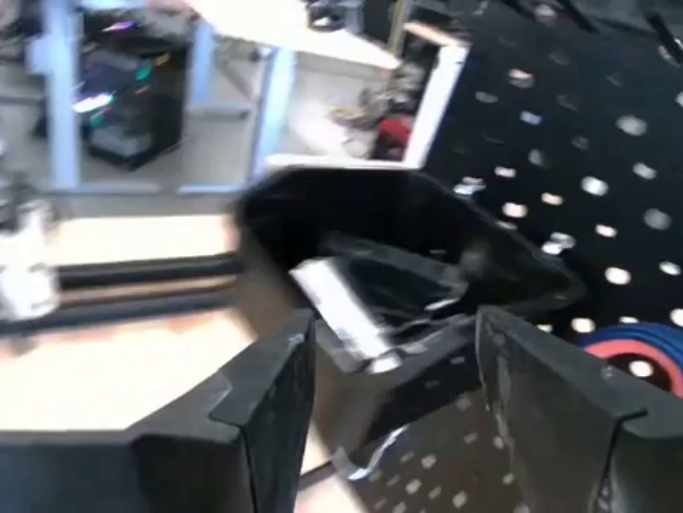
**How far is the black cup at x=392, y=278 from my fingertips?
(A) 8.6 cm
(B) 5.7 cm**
A

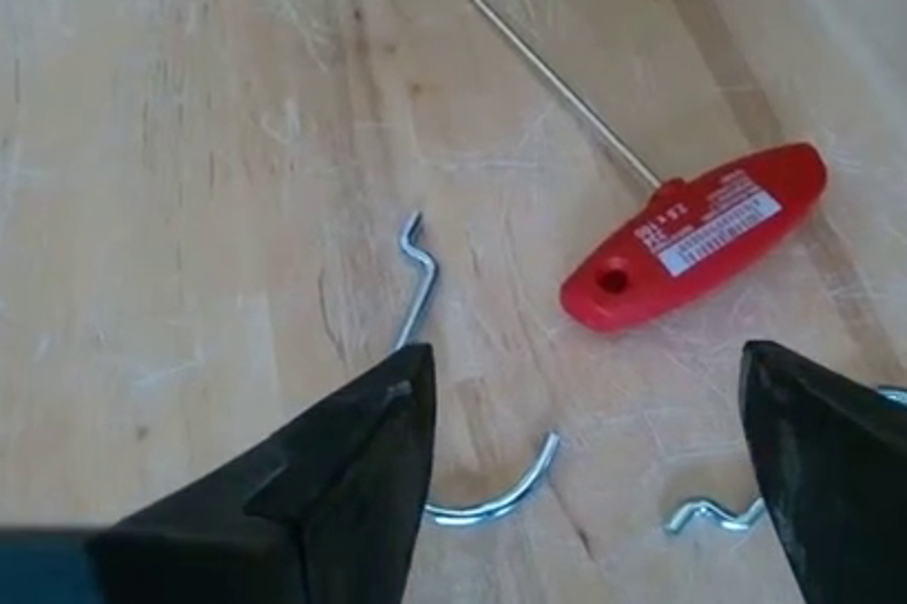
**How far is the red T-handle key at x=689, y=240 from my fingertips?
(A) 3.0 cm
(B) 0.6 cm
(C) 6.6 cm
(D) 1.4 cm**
C

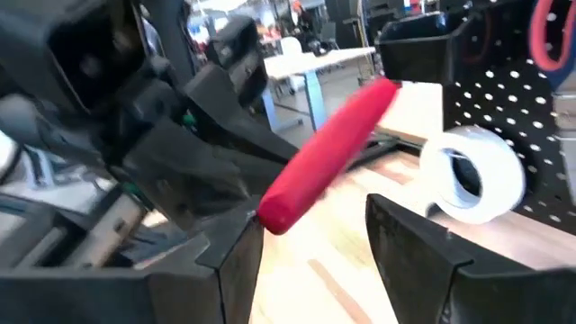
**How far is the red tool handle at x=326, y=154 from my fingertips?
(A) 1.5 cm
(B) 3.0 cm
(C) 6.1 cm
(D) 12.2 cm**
B

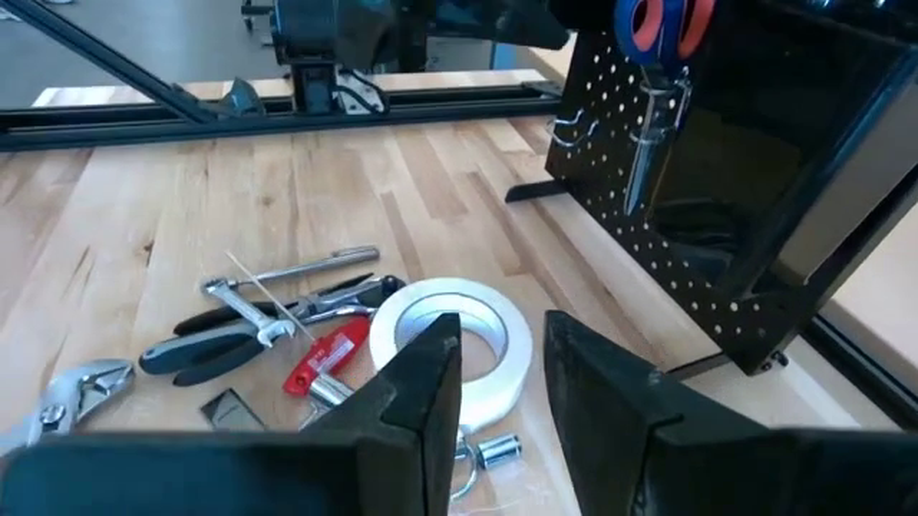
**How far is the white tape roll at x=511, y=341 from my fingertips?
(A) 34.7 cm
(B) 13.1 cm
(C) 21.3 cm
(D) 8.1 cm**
C

